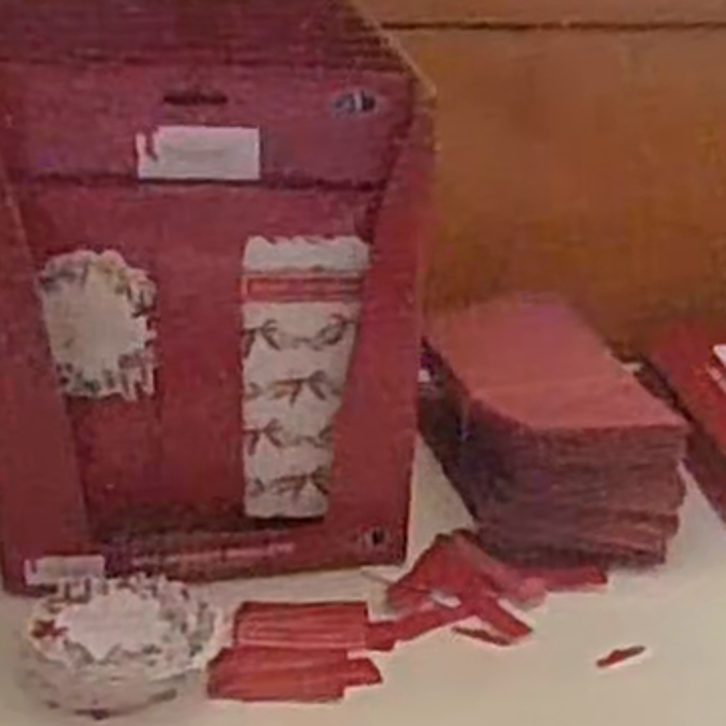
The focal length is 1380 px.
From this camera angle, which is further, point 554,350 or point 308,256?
point 554,350

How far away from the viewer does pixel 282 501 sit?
2.273ft

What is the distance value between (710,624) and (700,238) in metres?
0.35

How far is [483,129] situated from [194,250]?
307 millimetres

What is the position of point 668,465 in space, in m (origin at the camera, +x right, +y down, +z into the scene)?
(0.160, 0.054, 0.719)

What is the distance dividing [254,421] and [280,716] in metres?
0.15

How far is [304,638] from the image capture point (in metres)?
0.64

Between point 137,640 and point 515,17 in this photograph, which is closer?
point 137,640

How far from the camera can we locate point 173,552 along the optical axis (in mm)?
682

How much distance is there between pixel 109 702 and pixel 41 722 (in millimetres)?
29

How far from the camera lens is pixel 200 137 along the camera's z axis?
639 millimetres

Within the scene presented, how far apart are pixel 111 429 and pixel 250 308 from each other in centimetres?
8.8

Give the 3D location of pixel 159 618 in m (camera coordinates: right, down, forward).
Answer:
(-0.091, 0.114, 0.612)

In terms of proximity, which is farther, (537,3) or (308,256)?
(537,3)

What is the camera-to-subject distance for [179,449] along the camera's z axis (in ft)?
2.21

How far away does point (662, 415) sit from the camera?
2.409 ft

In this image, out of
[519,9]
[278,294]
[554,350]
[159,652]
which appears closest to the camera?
[159,652]

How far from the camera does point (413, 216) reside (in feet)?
2.11

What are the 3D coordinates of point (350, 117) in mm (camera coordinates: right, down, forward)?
(-5, -112, 641)

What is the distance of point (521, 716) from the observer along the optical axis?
23.95 inches

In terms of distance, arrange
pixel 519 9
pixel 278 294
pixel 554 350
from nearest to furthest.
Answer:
pixel 278 294 < pixel 554 350 < pixel 519 9

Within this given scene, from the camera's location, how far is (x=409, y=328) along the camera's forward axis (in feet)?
2.15

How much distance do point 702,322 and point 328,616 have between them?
0.41m
